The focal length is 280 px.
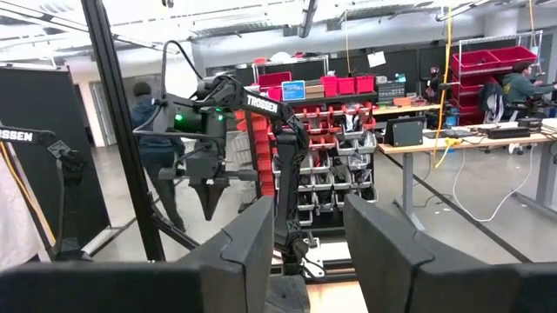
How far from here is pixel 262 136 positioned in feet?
10.015

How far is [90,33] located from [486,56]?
6253 millimetres

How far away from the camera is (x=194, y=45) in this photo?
572.7cm

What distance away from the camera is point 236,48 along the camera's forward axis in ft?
18.616

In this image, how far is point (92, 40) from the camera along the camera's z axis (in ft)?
2.060

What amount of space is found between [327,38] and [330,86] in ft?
11.591

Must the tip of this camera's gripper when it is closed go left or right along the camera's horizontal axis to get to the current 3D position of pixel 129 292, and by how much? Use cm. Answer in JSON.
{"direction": "left", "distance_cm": 3.0}

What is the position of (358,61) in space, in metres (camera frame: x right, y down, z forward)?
(1.526, -1.911, 5.412)

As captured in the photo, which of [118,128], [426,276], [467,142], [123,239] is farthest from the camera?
[123,239]

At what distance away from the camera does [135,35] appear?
5.349 meters

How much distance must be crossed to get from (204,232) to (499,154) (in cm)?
457.8

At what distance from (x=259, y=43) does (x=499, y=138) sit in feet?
14.885

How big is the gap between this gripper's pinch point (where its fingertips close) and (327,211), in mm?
2623

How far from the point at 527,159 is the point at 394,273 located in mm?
5247

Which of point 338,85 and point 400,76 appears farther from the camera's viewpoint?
point 400,76

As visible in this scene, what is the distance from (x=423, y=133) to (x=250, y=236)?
2.914 m

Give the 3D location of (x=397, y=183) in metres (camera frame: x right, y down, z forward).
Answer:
(1.586, 0.329, 3.754)

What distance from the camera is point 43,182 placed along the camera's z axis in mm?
2447

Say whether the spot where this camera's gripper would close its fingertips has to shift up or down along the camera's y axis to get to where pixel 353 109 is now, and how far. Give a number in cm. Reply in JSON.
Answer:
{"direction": "up", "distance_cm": 44.8}

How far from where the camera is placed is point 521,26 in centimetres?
508.3

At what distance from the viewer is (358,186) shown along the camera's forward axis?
2.510 meters

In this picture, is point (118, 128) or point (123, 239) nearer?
point (118, 128)

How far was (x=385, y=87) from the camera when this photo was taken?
5397mm

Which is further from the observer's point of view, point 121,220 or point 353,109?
point 121,220

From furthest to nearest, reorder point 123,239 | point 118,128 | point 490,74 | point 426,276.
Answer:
point 490,74, point 123,239, point 118,128, point 426,276

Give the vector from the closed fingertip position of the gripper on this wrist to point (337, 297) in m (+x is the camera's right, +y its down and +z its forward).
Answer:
(0.134, 0.330, 0.590)

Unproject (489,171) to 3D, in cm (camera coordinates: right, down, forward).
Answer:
(283.7, 16.5, 373.2)
